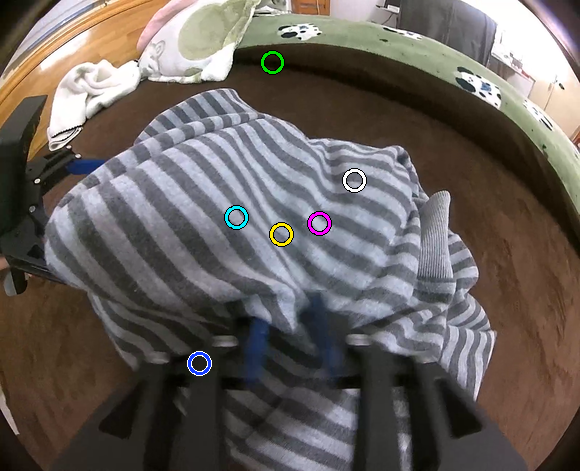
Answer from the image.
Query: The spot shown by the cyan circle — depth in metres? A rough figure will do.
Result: 0.10
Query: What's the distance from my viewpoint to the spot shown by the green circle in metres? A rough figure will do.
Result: 0.41
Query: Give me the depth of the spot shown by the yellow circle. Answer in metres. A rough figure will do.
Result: 0.12
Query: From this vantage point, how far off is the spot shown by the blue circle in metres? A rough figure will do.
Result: 0.06
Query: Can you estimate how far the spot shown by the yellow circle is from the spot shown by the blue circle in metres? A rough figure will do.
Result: 0.08
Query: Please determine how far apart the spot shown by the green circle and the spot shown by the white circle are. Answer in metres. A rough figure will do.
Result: 0.49
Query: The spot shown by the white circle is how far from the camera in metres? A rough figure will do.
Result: 0.13
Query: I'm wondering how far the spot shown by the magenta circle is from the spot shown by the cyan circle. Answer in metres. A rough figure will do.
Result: 0.05
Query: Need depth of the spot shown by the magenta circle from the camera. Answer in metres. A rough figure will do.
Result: 0.13
